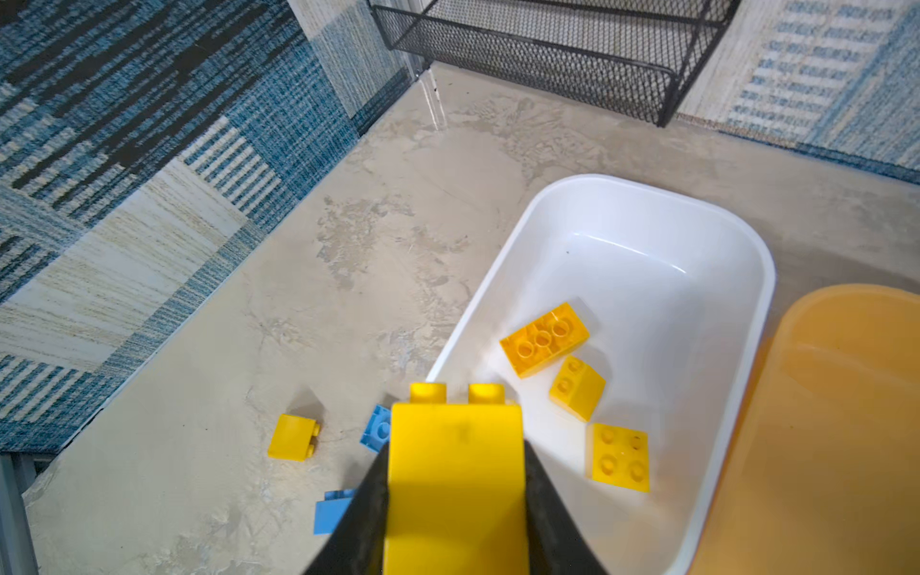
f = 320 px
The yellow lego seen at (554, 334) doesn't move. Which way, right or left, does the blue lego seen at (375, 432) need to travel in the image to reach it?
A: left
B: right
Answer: B
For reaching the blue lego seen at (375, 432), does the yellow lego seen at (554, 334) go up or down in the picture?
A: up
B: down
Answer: B
